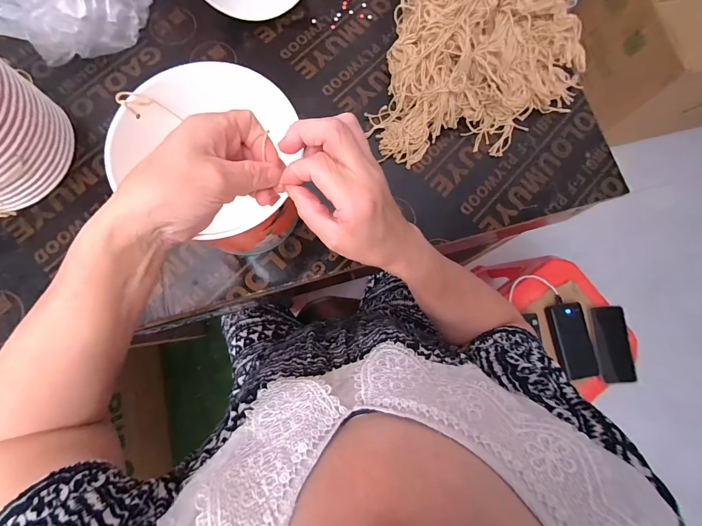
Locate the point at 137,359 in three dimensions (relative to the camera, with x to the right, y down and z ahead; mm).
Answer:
(-652, 296, 1006)

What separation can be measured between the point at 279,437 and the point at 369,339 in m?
0.14

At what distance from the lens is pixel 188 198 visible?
218 mm

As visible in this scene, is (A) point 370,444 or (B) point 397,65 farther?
(B) point 397,65

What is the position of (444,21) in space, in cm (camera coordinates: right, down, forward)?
(11.6, -30.2, 41.3)

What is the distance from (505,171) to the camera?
0.44 metres

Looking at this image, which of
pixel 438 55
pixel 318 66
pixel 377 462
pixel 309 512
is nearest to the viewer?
pixel 309 512

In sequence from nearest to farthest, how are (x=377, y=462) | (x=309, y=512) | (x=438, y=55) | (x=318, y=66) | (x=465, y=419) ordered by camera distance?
(x=309, y=512) < (x=377, y=462) < (x=465, y=419) < (x=438, y=55) < (x=318, y=66)

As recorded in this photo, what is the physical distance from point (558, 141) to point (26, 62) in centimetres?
73.4

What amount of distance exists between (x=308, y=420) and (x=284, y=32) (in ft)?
1.65

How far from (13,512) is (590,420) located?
1.249 ft

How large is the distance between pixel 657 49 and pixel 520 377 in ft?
4.08

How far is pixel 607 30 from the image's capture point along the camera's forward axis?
1.14 metres

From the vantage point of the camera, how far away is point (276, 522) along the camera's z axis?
0.19m

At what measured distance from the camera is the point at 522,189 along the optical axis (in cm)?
43.8

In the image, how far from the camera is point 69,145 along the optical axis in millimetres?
421

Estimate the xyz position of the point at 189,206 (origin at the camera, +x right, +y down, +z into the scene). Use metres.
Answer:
(-0.109, -0.038, 0.221)

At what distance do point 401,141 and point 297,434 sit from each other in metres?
0.35

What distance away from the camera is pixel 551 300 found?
737 mm

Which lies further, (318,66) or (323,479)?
(318,66)

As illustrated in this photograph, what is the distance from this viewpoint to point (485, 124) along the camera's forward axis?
44.2 cm

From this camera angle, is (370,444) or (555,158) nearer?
(370,444)

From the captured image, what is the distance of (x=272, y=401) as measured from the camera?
279mm
